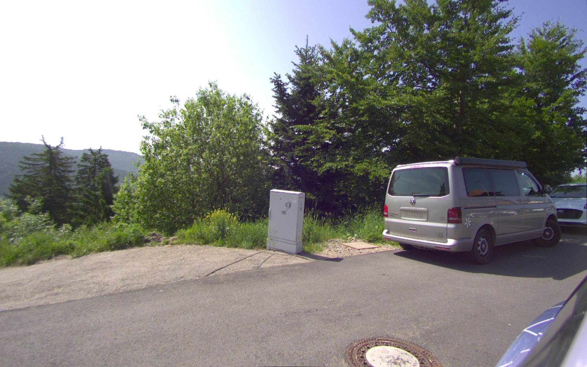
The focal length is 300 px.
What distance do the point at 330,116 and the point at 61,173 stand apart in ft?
181

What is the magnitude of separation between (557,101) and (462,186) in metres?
15.5

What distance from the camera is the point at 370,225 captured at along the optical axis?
8744mm

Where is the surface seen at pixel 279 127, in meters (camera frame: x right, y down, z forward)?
(-0.47, -2.26, 13.60)

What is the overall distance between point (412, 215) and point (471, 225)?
1.07 metres

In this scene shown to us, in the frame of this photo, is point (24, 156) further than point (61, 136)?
No

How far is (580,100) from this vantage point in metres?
16.8

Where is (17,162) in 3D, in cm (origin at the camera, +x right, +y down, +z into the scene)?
(-4113, -252, 4591)

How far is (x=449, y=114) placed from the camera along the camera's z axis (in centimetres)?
1142

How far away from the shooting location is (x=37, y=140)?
47.7 metres

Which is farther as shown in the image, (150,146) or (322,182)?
(322,182)

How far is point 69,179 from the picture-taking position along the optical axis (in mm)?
50747

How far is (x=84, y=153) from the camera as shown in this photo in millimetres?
52034

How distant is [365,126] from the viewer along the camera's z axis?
13.0 m

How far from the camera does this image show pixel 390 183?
22.4 feet

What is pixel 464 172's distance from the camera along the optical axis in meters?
5.71

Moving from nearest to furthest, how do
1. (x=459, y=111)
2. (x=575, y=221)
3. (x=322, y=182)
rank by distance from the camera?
(x=575, y=221) → (x=459, y=111) → (x=322, y=182)

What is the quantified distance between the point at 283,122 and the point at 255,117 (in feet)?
5.58

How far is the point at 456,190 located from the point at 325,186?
332 inches

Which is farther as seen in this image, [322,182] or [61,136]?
[61,136]

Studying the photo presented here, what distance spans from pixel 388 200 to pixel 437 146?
207 inches

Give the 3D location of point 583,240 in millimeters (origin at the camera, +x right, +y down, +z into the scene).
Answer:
(7694, 1518, 7957)

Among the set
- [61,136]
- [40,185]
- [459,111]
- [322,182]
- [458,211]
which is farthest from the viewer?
[61,136]
